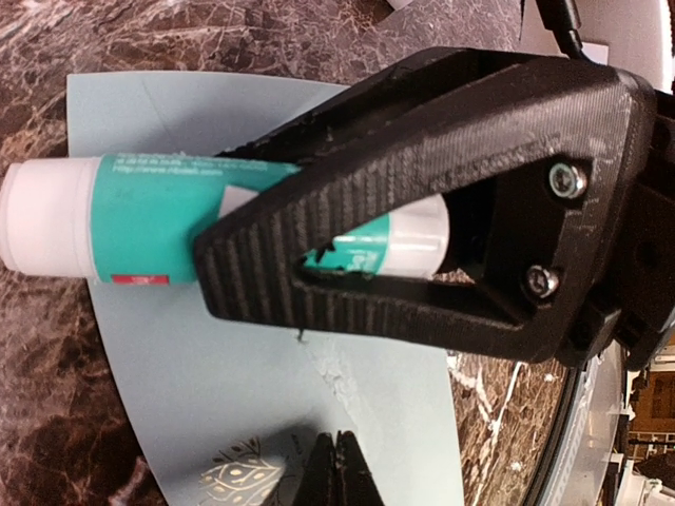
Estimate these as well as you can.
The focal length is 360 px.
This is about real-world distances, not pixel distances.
- How far is it from the point at (188, 414) over to the point at (230, 453)?
- 0.6 in
- What's the depth of the point at (179, 120) in this frame?
- 3.2 in
- Tell me the distance from the viewpoint to the point at (224, 358).
- 3.2 in
- is the camera less than 3 in away from the point at (366, 411)
Answer yes or no.
- No
